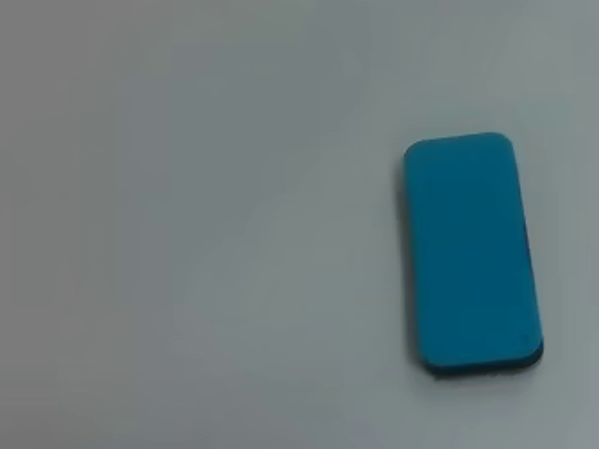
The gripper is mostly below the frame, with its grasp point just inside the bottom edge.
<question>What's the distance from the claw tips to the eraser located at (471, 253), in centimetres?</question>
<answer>35.2</answer>
